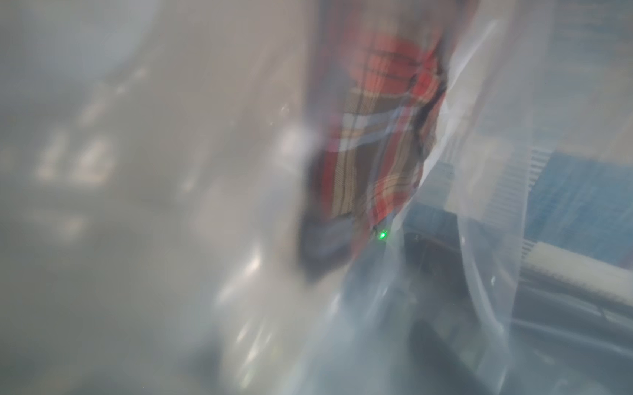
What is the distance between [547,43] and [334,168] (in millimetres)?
514

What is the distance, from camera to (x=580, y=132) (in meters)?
0.436

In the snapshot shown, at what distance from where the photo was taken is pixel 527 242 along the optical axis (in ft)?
1.922

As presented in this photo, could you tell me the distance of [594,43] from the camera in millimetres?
373

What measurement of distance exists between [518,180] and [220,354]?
0.636m

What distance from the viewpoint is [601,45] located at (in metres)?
0.370

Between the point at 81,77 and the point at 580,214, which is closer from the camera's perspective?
the point at 81,77

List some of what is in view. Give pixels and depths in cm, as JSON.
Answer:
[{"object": "red plaid shirt", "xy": [380, 126], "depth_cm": 15.2}]

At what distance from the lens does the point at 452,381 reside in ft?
0.221

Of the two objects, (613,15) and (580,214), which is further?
(580,214)

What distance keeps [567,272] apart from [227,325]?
0.797m

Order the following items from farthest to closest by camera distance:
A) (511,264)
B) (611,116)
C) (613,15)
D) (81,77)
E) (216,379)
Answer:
(511,264)
(611,116)
(613,15)
(216,379)
(81,77)

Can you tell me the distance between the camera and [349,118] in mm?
128

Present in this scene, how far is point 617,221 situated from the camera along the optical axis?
474 millimetres

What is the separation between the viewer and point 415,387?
0.885ft

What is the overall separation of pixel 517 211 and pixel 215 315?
0.666m

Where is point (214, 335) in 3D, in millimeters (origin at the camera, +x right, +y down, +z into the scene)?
(-36, 46, 90)

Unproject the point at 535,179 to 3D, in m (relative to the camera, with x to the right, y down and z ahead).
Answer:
(0.463, -0.036, 0.510)
